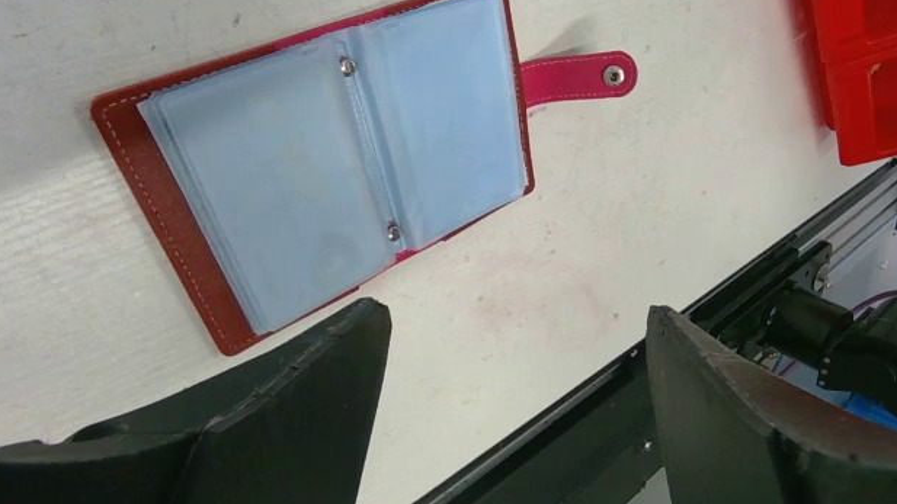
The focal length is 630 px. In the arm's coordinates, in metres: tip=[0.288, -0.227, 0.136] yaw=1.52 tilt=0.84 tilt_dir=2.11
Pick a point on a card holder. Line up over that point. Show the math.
Card holder: at (323, 150)
Spot straight below the gripper: (302, 184)
Offset right in the image ~ 0.010 m
Offset up in the image ~ 0.011 m
Image right, in the arm's axes = (cos(yaw), sin(yaw)) = (cos(1.52), sin(1.52)) = (0.051, 0.999)
Image up, in the arm's axes = (-sin(yaw), cos(yaw)) = (-0.999, 0.051)
Move = offset right * image right + offset up * image up = 0.010 * (0.051, 0.999) + 0.011 * (-0.999, 0.051) = (-0.010, 0.011) m
New position = tip + move = (0.288, -0.227) + (-0.010, 0.011) = (0.278, -0.216) m
Length of the move = sqrt((-0.010)**2 + 0.011**2) = 0.015 m
Lined up before the move (within 0.02 m)? 0.015 < 0.02, so yes
